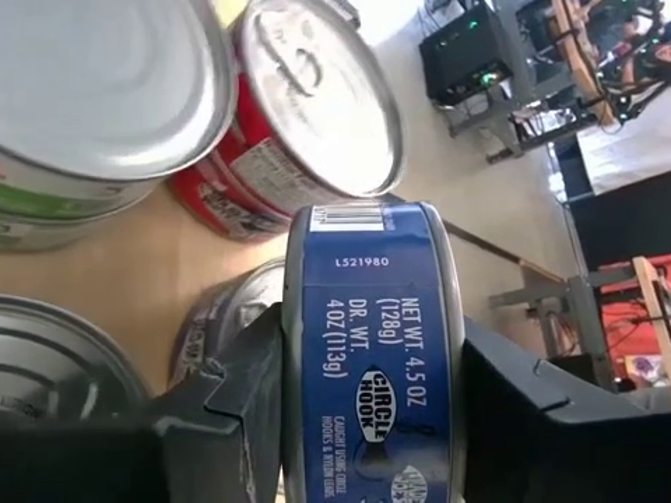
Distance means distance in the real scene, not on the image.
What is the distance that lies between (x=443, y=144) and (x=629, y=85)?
1323 millimetres

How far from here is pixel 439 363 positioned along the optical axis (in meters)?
0.083

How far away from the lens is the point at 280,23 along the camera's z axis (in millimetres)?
161

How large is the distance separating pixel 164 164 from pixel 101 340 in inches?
1.90

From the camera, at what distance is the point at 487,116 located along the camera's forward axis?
3044 mm

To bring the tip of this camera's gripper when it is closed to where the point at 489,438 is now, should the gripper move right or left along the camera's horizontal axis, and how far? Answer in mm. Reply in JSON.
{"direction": "right", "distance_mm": 17}

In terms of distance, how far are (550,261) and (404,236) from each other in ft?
13.722

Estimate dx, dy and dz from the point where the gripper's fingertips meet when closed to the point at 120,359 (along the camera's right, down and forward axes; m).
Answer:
(-0.064, 0.010, 0.008)

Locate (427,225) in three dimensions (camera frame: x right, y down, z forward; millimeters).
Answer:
(19, -5, 97)

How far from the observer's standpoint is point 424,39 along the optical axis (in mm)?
3207

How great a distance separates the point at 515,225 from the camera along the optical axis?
3499 millimetres

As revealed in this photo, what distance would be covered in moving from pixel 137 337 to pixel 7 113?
8.8cm

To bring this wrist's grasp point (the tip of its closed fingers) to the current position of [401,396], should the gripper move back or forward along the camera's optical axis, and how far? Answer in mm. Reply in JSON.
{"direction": "back", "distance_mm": 28}

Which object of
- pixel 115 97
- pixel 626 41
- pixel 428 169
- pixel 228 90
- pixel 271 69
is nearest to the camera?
pixel 115 97

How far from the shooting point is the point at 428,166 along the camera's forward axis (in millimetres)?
2704

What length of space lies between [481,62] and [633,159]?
7.462ft

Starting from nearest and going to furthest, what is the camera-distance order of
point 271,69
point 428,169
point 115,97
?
point 115,97 → point 271,69 → point 428,169

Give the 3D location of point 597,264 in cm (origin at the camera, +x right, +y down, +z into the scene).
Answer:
(246.1, 12.4, 431.5)

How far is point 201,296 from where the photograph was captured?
6.88 inches

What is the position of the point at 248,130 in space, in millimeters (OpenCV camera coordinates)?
(-28, -39, 145)

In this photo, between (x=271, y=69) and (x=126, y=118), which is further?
(x=271, y=69)

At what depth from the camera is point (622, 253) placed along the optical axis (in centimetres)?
419.3

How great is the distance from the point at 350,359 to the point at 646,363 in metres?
4.323

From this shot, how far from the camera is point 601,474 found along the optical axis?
5.1 centimetres

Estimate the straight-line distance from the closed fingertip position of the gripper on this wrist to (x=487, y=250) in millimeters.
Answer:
3031

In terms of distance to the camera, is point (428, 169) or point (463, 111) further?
point (463, 111)
